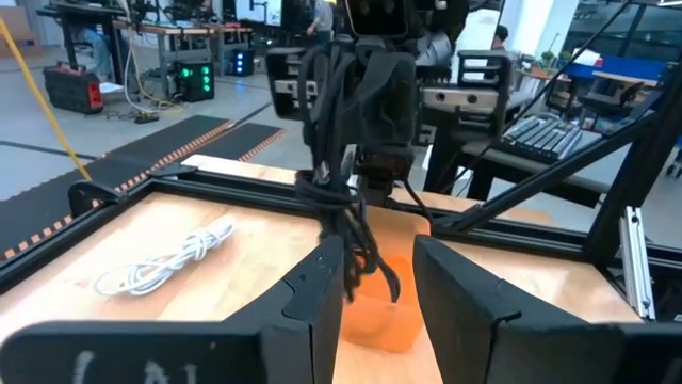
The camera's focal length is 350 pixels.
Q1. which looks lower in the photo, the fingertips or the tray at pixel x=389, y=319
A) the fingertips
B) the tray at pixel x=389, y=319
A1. B) the tray at pixel x=389, y=319

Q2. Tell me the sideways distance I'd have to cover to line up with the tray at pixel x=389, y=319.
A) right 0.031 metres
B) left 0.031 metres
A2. A) right 0.031 metres

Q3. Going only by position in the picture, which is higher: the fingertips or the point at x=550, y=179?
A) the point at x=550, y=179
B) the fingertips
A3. A) the point at x=550, y=179

